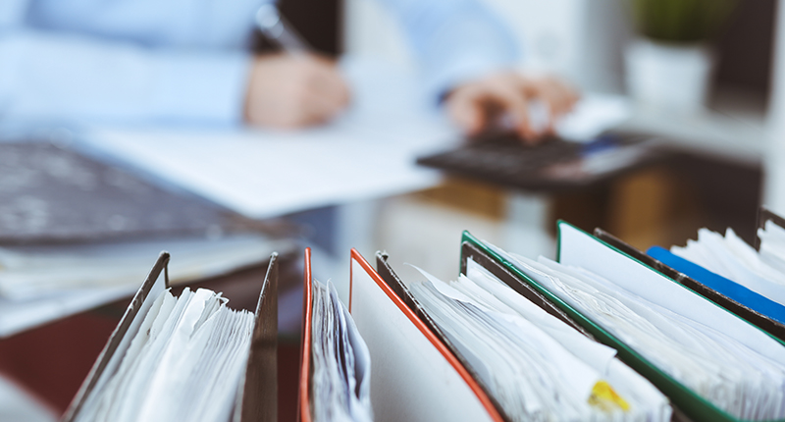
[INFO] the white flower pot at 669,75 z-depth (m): 1.105
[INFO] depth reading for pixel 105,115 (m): 0.771
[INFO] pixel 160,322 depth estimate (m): 0.361
